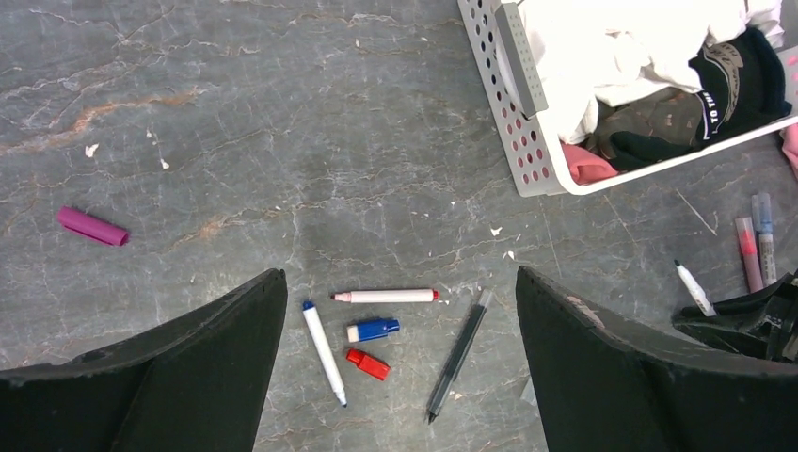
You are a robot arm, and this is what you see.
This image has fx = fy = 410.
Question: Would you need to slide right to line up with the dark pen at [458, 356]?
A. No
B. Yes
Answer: B.

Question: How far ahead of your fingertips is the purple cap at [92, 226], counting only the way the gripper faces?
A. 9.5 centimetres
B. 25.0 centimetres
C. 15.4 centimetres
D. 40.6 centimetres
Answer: A.

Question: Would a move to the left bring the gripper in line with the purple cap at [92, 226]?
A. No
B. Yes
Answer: B.

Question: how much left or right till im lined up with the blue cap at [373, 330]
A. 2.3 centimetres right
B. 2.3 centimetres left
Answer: B.

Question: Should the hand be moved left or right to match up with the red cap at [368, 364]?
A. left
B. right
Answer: A.

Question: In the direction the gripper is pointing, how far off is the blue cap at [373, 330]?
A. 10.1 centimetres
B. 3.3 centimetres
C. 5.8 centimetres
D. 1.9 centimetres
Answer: C.

